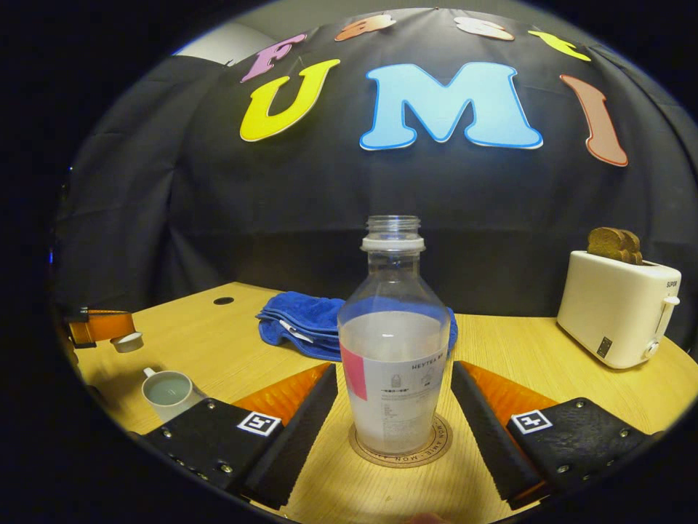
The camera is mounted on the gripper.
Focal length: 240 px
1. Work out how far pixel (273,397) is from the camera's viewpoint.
Around 9.9 centimetres.
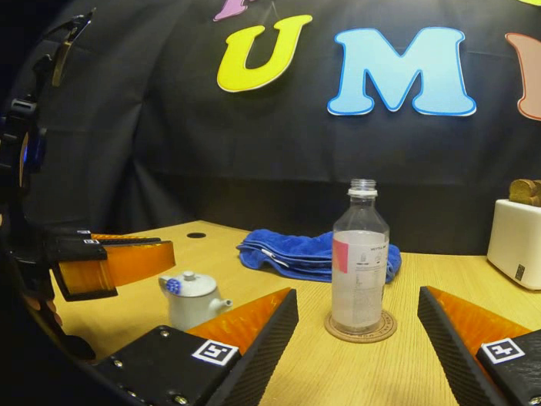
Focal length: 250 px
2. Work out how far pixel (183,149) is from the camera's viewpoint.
Around 76.0 centimetres.
